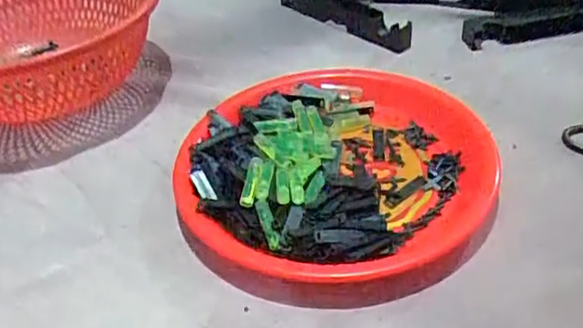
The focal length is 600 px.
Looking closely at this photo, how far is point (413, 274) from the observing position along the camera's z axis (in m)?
0.404

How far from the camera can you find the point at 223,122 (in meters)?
0.536

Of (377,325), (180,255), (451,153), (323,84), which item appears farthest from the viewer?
(323,84)

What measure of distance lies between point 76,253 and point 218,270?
0.116 meters

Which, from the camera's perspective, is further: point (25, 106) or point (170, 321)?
point (25, 106)

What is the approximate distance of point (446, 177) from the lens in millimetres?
496

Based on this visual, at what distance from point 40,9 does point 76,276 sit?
374mm

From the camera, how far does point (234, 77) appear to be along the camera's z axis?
67.0 cm

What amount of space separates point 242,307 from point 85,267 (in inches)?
5.09

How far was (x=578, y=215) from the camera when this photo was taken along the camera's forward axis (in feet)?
1.495

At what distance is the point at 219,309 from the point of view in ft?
1.370

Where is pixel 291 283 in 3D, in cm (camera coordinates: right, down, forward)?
(0.0, 8.1, 40.4)

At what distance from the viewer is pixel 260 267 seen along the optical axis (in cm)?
41.5

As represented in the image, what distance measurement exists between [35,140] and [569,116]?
1.680 ft

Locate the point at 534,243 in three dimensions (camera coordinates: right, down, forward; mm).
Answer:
(185, 60, 439)

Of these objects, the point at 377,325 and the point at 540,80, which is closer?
the point at 377,325

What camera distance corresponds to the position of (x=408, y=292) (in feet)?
1.339

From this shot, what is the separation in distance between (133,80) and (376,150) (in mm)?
258

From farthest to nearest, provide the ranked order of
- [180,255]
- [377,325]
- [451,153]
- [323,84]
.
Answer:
[323,84], [451,153], [180,255], [377,325]

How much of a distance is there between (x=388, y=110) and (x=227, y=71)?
0.667ft

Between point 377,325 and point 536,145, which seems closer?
point 377,325

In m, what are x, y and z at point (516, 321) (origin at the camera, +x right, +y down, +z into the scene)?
(0.154, 0.107, 0.397)

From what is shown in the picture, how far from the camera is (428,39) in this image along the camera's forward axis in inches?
26.75
